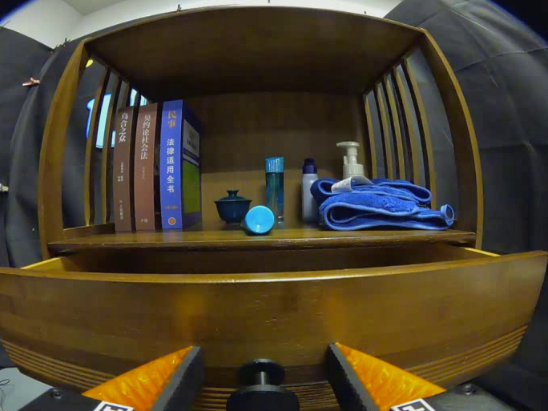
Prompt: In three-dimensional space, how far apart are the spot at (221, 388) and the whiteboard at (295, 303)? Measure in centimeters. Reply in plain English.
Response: This photo doesn't show any whiteboard.

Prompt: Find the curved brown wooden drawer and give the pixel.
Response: (259, 312)

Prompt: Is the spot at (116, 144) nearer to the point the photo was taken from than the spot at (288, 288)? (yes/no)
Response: no

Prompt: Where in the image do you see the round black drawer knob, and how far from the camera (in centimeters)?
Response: (261, 397), 8.8cm

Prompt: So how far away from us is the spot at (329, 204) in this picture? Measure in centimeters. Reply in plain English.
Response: In this image, the depth of the spot at (329, 204) is roughly 31.0cm.

